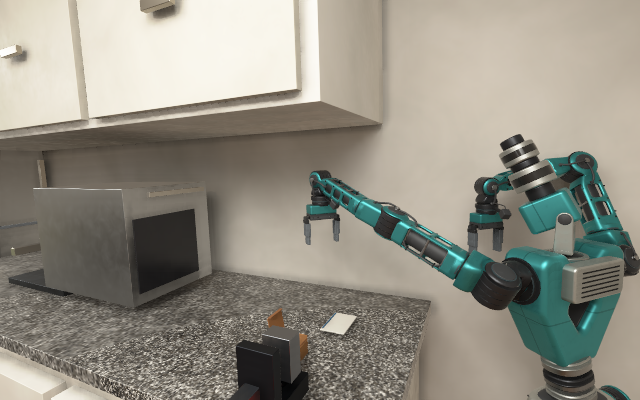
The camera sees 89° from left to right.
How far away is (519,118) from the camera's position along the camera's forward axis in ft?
3.869

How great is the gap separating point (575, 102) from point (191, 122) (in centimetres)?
131.5

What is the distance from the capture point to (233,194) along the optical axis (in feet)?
5.818

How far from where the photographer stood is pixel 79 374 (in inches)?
39.62

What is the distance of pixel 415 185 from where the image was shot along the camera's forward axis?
136.1 cm

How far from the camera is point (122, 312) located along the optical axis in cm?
136.8

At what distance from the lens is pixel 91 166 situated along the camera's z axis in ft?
7.462

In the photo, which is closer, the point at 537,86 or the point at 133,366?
the point at 133,366

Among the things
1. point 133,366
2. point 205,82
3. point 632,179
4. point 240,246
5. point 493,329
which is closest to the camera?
point 205,82

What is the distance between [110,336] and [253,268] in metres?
0.726

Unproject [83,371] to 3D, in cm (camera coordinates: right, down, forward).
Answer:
(-71.8, 52.1, 99.5)

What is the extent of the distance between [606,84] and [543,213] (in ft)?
1.961

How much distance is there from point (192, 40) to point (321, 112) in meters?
0.419

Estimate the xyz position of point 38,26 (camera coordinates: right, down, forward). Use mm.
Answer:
(-1064, -656, 1238)

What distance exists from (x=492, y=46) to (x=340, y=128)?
25.53 inches

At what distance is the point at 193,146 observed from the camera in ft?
6.085

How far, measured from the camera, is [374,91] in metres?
1.260

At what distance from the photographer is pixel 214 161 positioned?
70.96 inches

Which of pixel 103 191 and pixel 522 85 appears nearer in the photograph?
pixel 522 85

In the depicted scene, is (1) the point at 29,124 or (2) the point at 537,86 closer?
(2) the point at 537,86

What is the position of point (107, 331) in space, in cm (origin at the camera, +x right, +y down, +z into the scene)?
(-78.7, 48.7, 121.3)

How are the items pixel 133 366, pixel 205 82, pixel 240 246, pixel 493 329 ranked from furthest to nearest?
1. pixel 240 246
2. pixel 493 329
3. pixel 133 366
4. pixel 205 82

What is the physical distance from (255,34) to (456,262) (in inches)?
30.28
